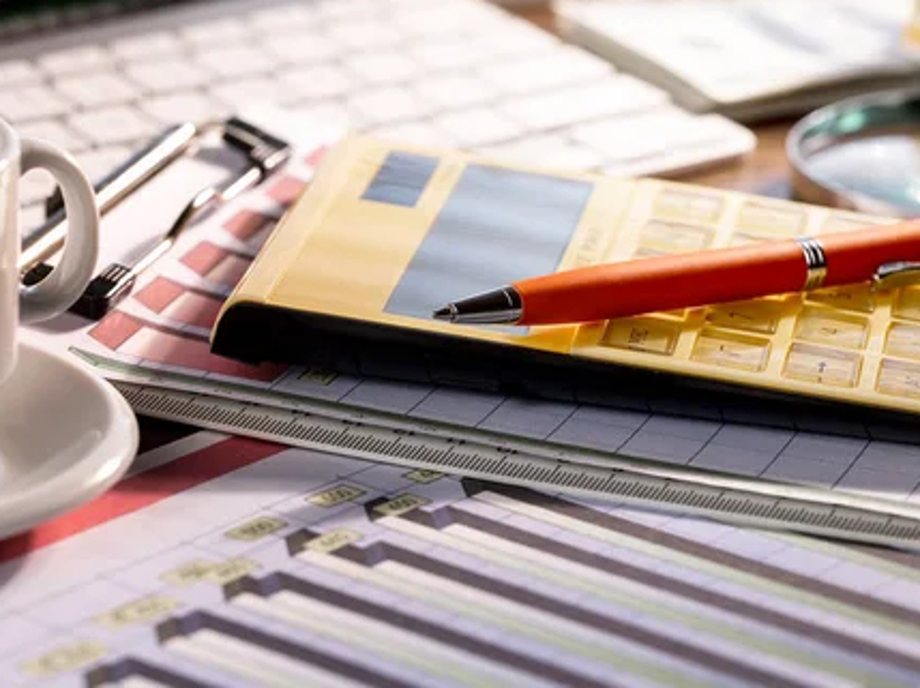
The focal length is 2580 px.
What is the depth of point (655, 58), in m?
0.731
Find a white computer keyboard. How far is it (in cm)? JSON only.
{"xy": [354, 78], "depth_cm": 71.5}
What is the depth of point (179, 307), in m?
0.571
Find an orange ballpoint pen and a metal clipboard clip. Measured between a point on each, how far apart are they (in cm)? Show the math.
Orange ballpoint pen: at (760, 268), depth ≈ 55.9 cm
Metal clipboard clip: at (224, 191), depth ≈ 61.9 cm
Difference in the image plane ≈ 12.2 cm
Depth difference = 61.9 - 55.9 = 6.0 cm
Distance = √(difference in the image plane² + depth difference²) = √(12.2² + 6.0²) = 13.6 cm
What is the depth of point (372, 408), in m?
0.540
